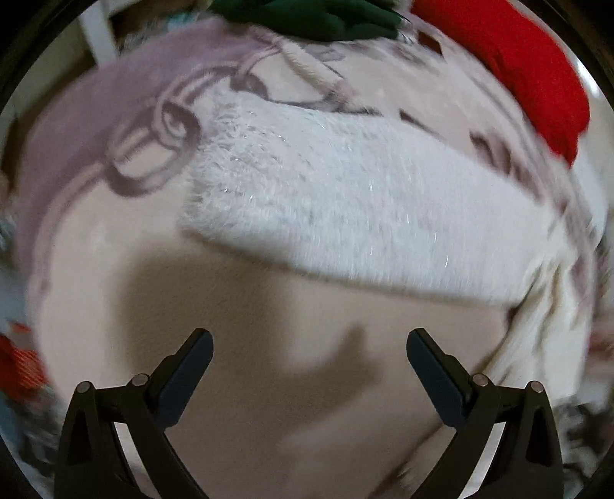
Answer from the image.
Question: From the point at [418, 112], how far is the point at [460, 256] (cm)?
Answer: Just about 15.7 cm.

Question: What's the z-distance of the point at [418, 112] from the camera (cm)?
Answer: Estimated at 19.3 cm.

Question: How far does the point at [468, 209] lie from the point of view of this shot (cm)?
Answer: About 16.2 cm from the camera.

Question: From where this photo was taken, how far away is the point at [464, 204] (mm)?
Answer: 161 mm or so.

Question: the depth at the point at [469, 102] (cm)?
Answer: It's 24.1 cm away.

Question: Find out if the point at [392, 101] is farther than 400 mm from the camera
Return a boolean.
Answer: False

